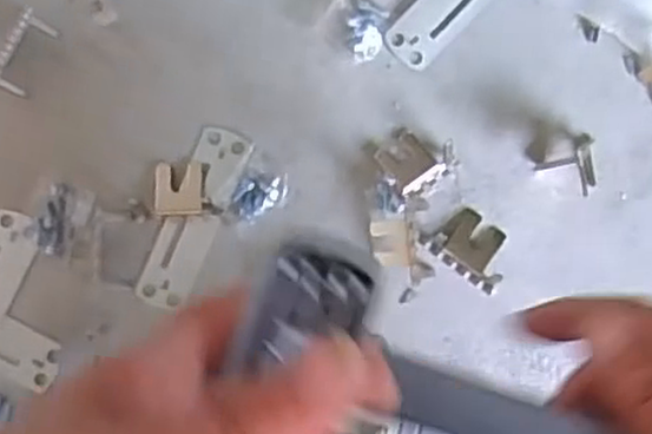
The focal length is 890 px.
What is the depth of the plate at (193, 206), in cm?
45.6
